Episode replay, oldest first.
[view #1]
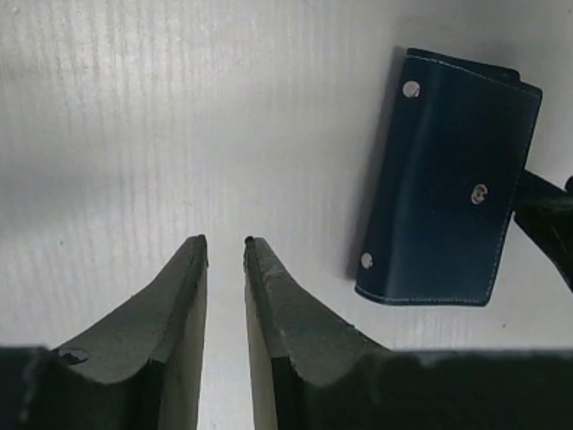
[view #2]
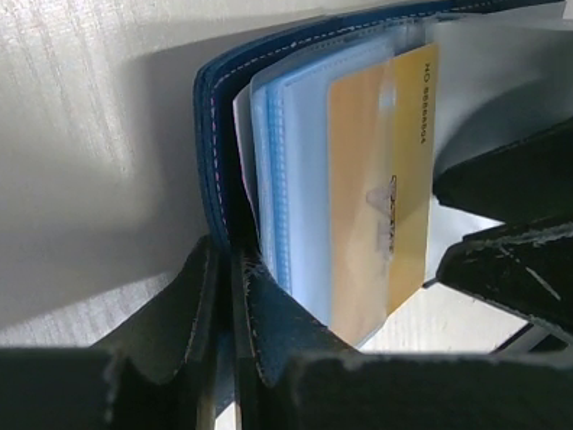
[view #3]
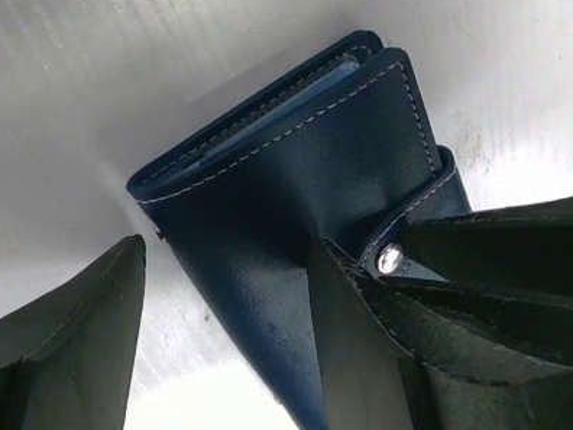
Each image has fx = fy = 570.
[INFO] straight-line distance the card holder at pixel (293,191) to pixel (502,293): 0.055 m
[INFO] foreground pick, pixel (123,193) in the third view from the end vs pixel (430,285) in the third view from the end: pixel (123,193) in the third view from the end
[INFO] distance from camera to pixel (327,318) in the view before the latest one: 0.156 m
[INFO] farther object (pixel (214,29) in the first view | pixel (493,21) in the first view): pixel (493,21) in the first view
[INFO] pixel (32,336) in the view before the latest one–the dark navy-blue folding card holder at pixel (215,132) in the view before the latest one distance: 0.065 m
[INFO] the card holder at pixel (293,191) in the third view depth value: 0.147 m
